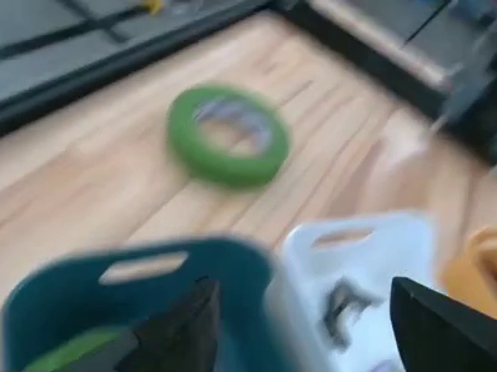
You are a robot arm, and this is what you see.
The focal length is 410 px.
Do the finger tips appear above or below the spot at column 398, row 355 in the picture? In the picture, the finger tips are above the spot at column 398, row 355.
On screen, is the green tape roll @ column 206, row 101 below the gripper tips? No.
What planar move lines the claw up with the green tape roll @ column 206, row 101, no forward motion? To center the green tape roll @ column 206, row 101 on the tool axis, the gripper moves 3.0 inches left and 1.4 inches up.
